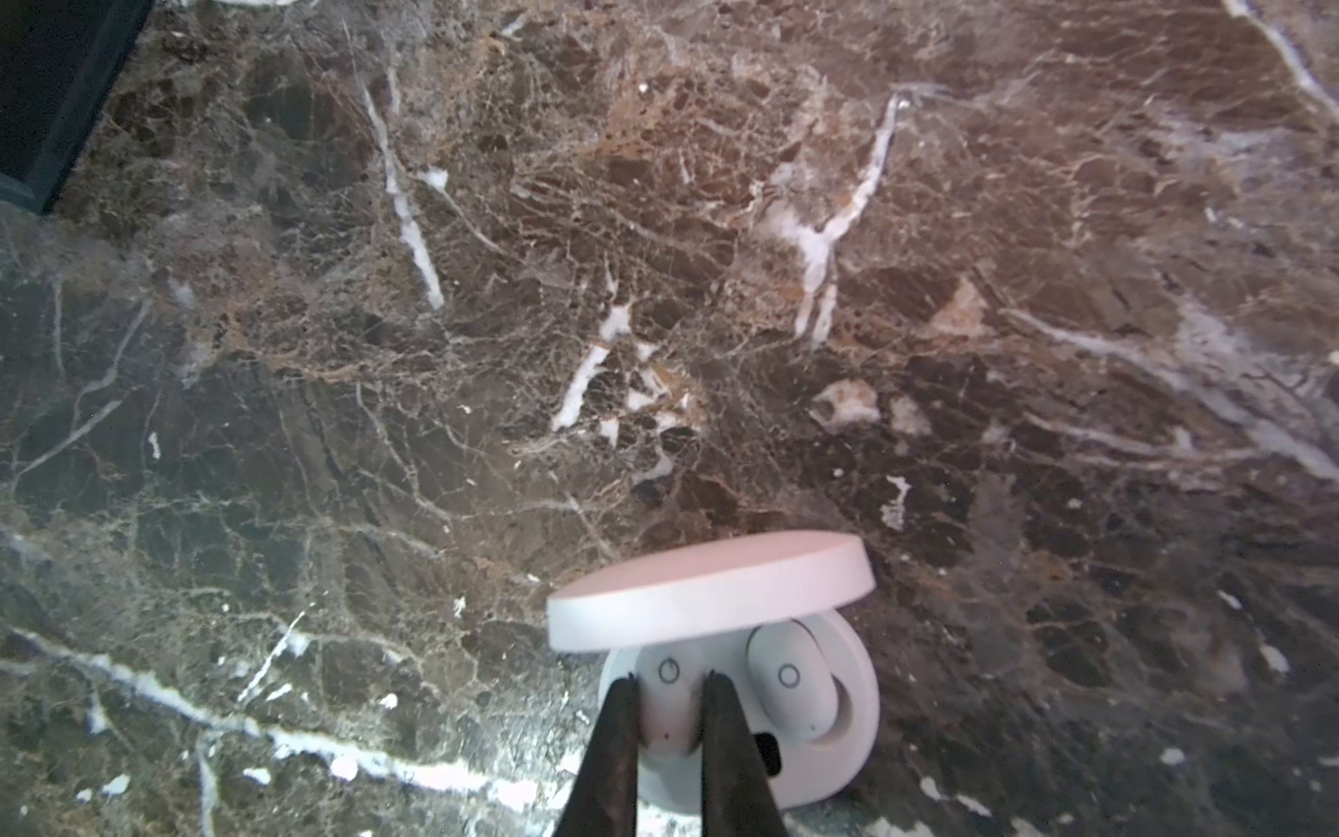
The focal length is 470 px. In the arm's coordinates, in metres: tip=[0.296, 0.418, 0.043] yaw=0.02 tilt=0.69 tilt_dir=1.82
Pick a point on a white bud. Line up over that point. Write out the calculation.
White bud: at (667, 670)
Going straight down, the gripper lands at: (678, 667)
Offset right in the picture ≈ 0.003 m
Offset up in the picture ≈ 0.007 m
Picture right, in the arm's axes = (cos(yaw), sin(yaw)) = (cos(0.02), sin(0.02)) = (1.000, 0.020)
Picture up, in the arm's axes = (-sin(yaw), cos(yaw)) = (-0.020, 1.000)
Move = offset right × picture right + offset up × picture up = 0.003 × (1.000, 0.020) + 0.007 × (-0.020, 1.000) = (0.003, 0.007) m
New position = tip + move = (0.296, 0.418) + (0.003, 0.007) = (0.299, 0.425) m
Length of the move = √(0.003² + 0.007²) = 0.008 m
Lined up before the move (within 0.02 m)? 0.008 < 0.02, so yes
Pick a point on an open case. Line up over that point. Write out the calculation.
Open case: at (854, 724)
Going straight down, the gripper lands at: (678, 667)
Offset right in the picture ≈ 0.039 m
Offset up in the picture ≈ -0.005 m
Picture right, in the arm's axes = (cos(yaw), sin(yaw)) = (cos(0.02), sin(0.02)) = (1.000, 0.020)
Picture up, in the arm's axes = (-sin(yaw), cos(yaw)) = (-0.020, 1.000)
Move = offset right × picture right + offset up × picture up = 0.039 × (1.000, 0.020) + (-0.005) × (-0.020, 1.000) = (0.039, -0.004) m
New position = tip + move = (0.296, 0.418) + (0.039, -0.004) = (0.335, 0.414) m
Length of the move = √(0.039² + (-0.004)²) = 0.039 m
Lined up before the move (within 0.02 m)? 0.039 ≥ 0.02, so no
